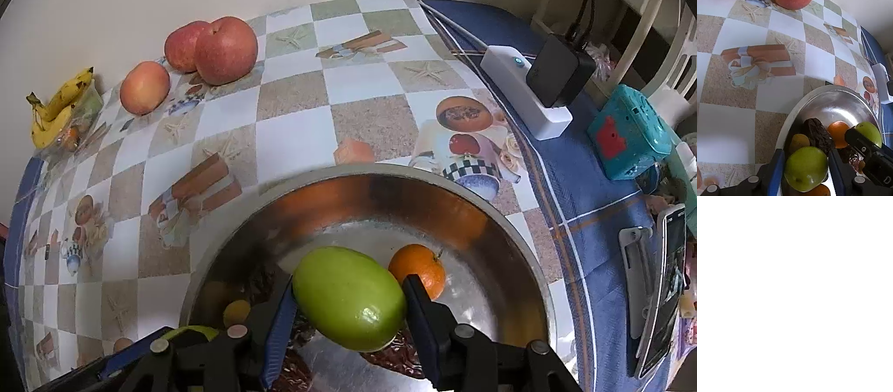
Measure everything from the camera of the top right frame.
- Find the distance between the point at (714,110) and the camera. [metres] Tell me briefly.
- That's 0.138 meters.
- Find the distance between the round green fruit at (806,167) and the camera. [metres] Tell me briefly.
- That's 0.099 meters.
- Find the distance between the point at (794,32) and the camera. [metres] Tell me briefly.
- That's 0.227 meters.
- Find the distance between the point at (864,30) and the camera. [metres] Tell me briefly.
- That's 0.461 meters.
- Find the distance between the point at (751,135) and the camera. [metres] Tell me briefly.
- That's 0.151 meters.
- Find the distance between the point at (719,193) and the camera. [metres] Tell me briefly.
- That's 0.058 meters.
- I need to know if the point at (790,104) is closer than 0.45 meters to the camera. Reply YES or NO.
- YES
